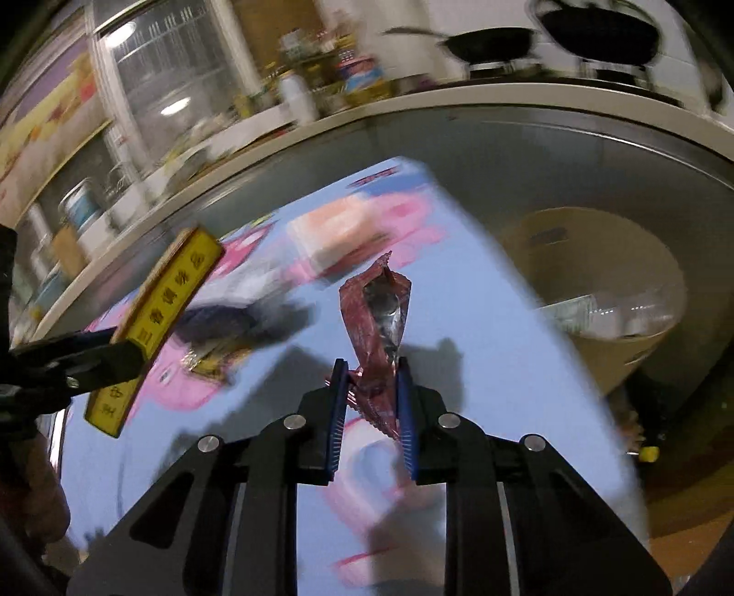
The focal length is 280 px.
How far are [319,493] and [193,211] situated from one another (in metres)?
0.870

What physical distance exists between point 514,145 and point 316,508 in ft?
2.094

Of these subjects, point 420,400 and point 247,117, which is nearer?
point 420,400

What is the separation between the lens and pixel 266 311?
0.218m

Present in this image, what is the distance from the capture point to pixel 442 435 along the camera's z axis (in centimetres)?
7.2

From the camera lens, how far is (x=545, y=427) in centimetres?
11.7

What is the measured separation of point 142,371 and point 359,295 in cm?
11.3

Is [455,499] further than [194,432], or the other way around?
[194,432]

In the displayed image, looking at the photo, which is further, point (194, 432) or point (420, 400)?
point (194, 432)

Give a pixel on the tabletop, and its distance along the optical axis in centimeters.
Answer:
[482, 344], 16.7 centimeters

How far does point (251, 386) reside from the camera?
0.672 ft

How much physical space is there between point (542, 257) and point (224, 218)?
84.9cm

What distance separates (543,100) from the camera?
32.5 cm

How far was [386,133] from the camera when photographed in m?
0.823

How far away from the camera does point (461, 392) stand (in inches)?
5.96

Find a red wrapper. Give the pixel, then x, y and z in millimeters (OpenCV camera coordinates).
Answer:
(378, 321), at (4, 8, 115)

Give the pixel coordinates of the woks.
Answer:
(601, 32)

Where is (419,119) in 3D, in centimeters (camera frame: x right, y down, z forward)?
(13.9, -49.9, 65.6)

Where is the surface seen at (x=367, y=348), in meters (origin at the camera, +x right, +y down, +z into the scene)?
(-0.001, 0.020, 0.114)

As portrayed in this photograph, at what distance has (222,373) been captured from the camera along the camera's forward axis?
0.734 feet
